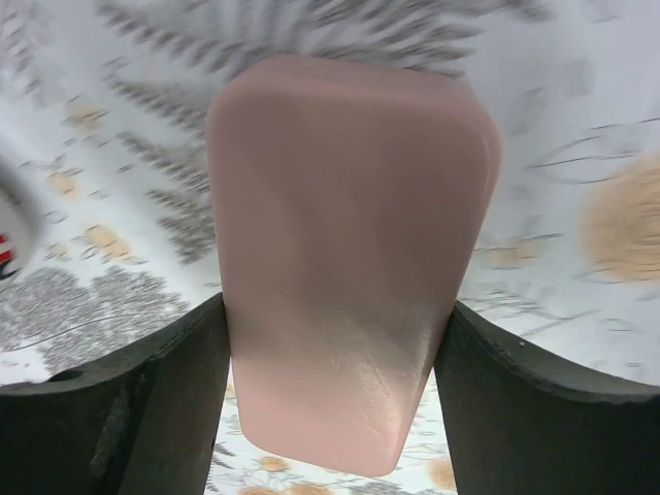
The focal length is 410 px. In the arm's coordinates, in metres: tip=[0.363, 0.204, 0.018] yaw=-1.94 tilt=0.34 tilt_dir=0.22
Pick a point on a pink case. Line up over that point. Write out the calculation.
Pink case: at (351, 227)
Where the gripper would land: (329, 304)
Offset right in the picture ≈ 0.011 m
Offset up in the picture ≈ 0.047 m
Picture right, in the arm's axes = (cos(yaw), sin(yaw)) = (cos(-1.94), sin(-1.94)) = (-0.361, -0.933)
Picture up, in the arm's axes = (-sin(yaw), cos(yaw)) = (0.933, -0.361)
Move = offset right × picture right + offset up × picture up = 0.011 × (-0.361, -0.933) + 0.047 × (0.933, -0.361) = (0.040, -0.027) m
Goal = tip + move = (0.363, 0.204) + (0.040, -0.027) = (0.403, 0.177) m
Length of the move = √(0.040² + (-0.027)²) = 0.048 m
Already lined up (within 0.02 m)? 0.048 ≥ 0.02, so no
